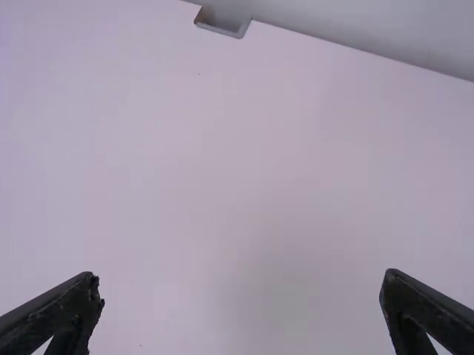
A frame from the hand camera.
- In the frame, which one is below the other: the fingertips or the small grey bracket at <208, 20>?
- the fingertips
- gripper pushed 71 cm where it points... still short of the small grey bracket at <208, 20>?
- no
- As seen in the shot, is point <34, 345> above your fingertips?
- no
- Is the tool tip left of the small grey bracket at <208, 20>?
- no
